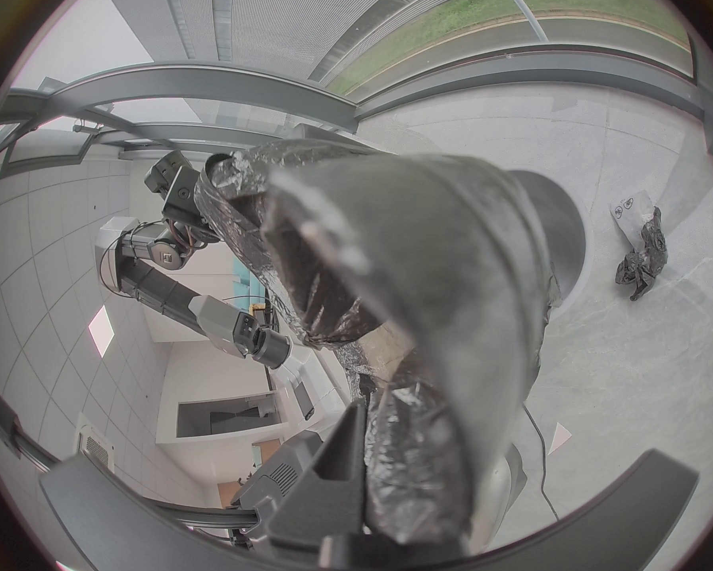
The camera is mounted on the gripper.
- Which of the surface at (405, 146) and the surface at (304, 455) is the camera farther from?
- When the surface at (405, 146) and the surface at (304, 455) are compared by camera distance, the farther is the surface at (405, 146).
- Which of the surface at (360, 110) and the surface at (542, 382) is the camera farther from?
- When the surface at (360, 110) and the surface at (542, 382) are compared by camera distance, the farther is the surface at (360, 110).
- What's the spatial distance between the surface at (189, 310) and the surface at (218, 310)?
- The segment joining the surface at (189, 310) and the surface at (218, 310) has a length of 0.070 meters.
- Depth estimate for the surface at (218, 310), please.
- The camera is separated from the surface at (218, 310) by 0.426 meters.
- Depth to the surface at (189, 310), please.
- The surface at (189, 310) is at a depth of 0.398 meters.
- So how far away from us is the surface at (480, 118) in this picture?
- Measured from the camera, the surface at (480, 118) is 0.443 meters away.
